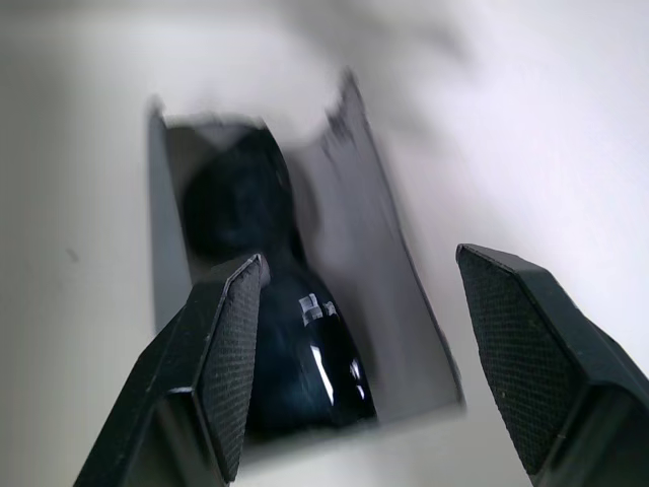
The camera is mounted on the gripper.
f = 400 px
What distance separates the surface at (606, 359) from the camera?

about 5.9 cm

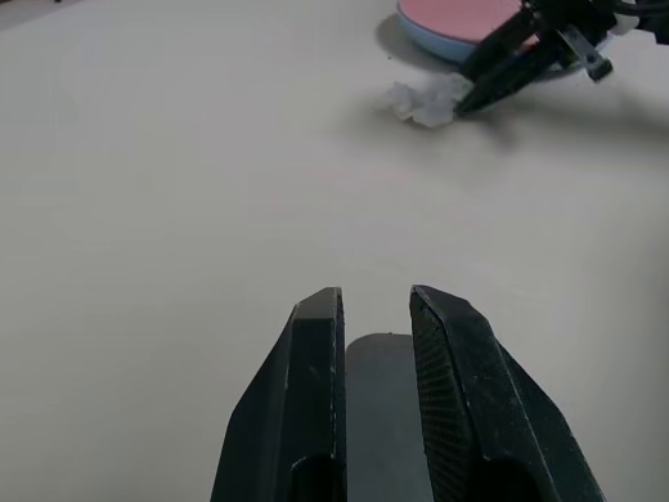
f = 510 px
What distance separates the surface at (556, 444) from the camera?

about 6.0 cm

